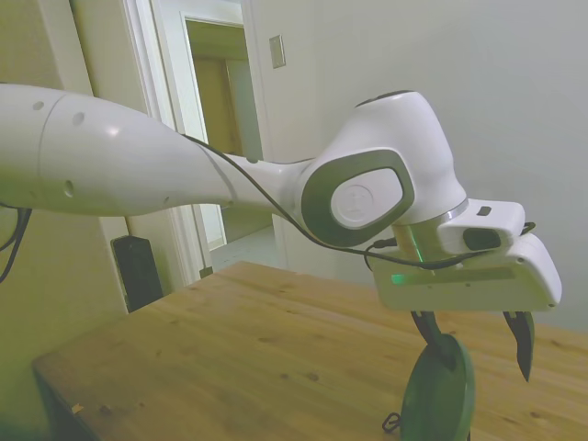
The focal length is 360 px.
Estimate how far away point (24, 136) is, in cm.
28.5
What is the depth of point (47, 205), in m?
0.319
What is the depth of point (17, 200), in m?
0.315
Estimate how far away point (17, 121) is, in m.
0.286
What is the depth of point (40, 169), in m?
0.292
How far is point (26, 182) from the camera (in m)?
0.296
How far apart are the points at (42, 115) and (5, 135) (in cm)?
3.1
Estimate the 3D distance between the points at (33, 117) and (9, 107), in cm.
2.0
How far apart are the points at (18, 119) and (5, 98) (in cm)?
2.5
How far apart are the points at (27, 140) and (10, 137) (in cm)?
1.2
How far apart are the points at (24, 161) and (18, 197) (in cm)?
4.2
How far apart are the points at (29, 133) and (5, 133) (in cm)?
1.8
